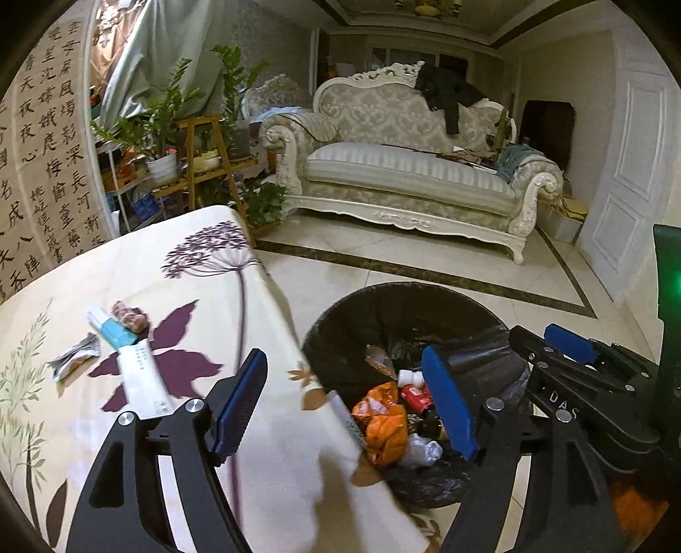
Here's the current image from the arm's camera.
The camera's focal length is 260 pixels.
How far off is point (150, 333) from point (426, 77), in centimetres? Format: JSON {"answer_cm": 221.5}
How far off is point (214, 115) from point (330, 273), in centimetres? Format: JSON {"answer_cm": 96.2}
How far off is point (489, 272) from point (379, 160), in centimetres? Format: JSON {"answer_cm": 90.0}
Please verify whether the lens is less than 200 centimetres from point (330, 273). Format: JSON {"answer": true}
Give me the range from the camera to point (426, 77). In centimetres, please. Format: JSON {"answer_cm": 144.4}
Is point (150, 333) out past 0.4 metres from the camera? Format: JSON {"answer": false}
